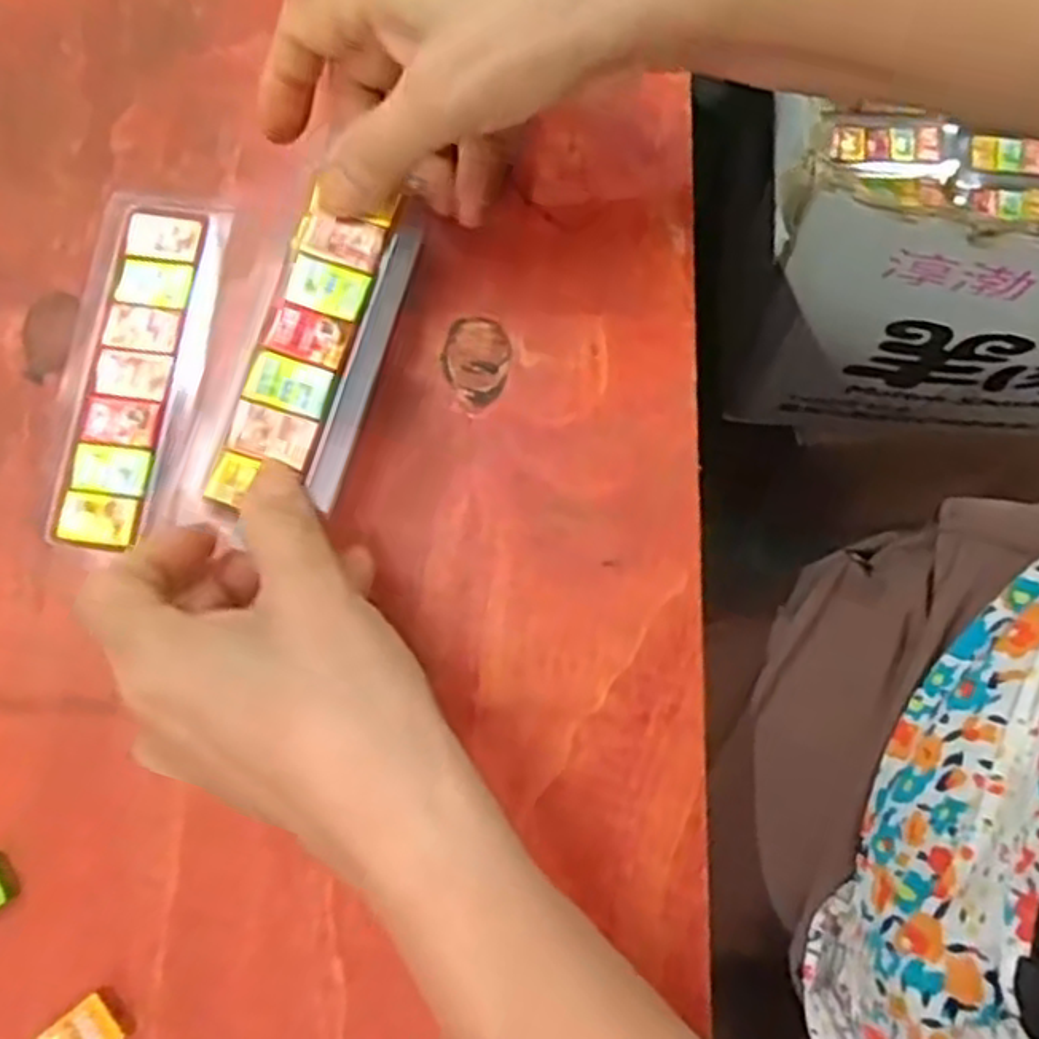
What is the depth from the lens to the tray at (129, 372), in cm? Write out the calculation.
Opposite edges: (175, 203), (91, 550)
Actual size across the line of sight: about 12.5 cm
Size in pixels = sqrt((175 - 91)^2 + (550 - 203)^2) = 357 px
Focal length: about 930 px
Distance from the camera = focal length * actual size / size in pixels = 930 * 12.5 / 357 = 32.6 cm
